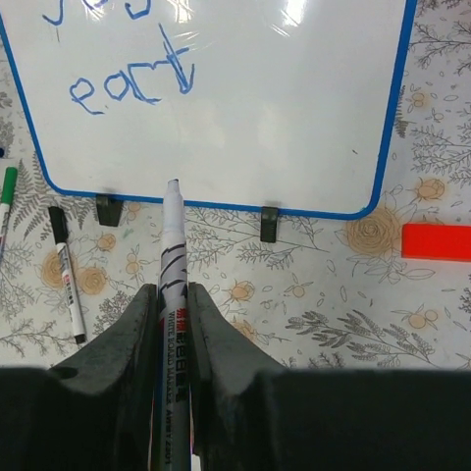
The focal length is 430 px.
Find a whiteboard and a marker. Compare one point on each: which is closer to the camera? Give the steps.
Whiteboard: at (230, 95), depth ≈ 30.9 cm
Marker: at (10, 177), depth ≈ 46.2 cm
Compare the depths: 30.9 < 46.2
Closer to the camera: whiteboard
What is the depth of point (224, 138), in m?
0.330
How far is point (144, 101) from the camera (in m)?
0.334
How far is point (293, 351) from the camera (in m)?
0.342
